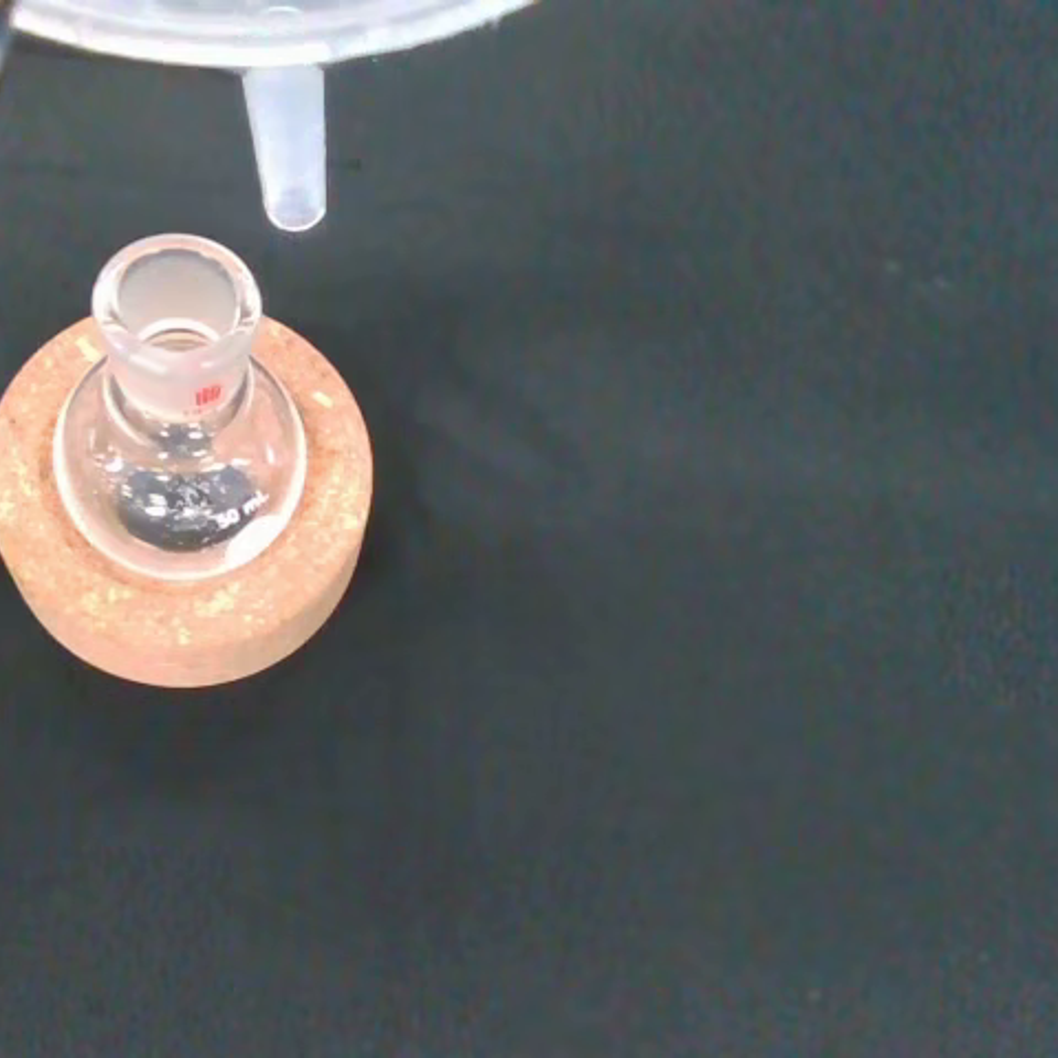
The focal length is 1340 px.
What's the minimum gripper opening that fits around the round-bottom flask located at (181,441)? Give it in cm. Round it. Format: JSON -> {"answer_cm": 5}
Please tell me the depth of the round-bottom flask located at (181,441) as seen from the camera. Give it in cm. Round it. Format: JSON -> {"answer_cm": 24}
